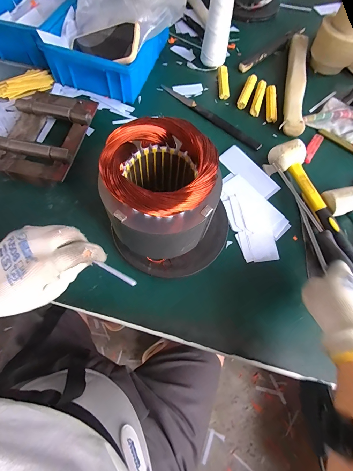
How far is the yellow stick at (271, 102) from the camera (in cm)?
54.8
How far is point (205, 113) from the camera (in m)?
0.527
